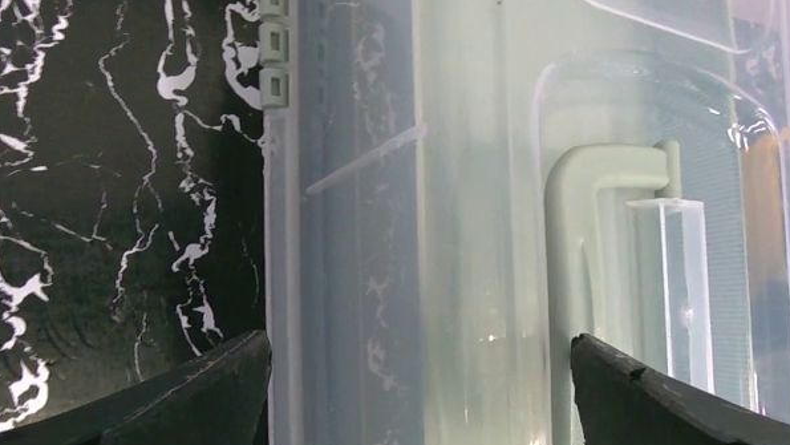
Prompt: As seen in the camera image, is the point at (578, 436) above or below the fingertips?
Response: In the camera image, the point at (578, 436) is below the fingertips.

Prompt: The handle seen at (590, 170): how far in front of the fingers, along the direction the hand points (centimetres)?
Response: Looks like 5.5 cm.

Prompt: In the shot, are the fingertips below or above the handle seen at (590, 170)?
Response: In the shot, the fingertips are below the handle seen at (590, 170).

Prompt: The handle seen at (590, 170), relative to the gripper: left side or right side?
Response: My answer: right.

